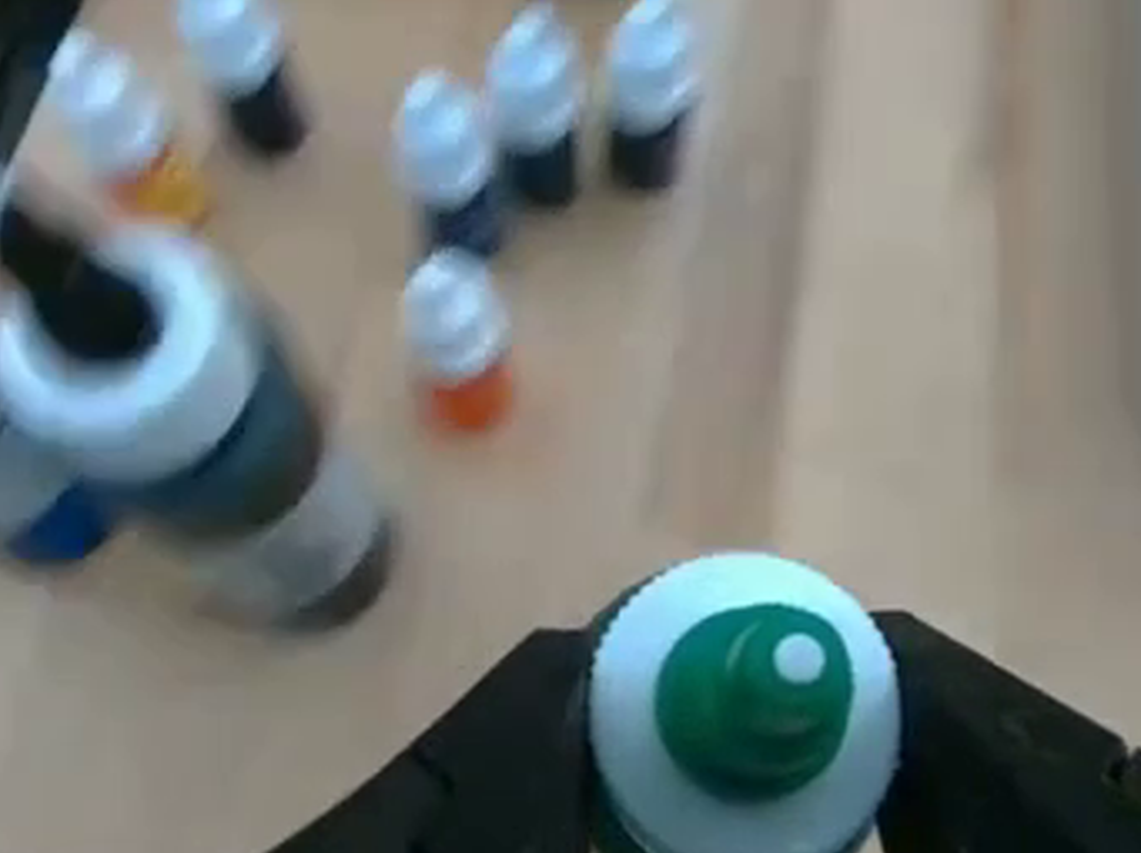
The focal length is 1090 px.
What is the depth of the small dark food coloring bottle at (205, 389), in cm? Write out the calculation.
Actual span ≈ 2.9 cm
Endpoints: (109, 493), (266, 325)
Span in pixels = √((266 - 109)² + (493 - 325)²) = 230 px
Depth = focal length × actual span / span in pixels = 1090 × 2.9 / 230 = 13.7 cm
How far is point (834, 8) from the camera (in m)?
0.27
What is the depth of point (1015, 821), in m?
0.07
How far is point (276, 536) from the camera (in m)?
0.16
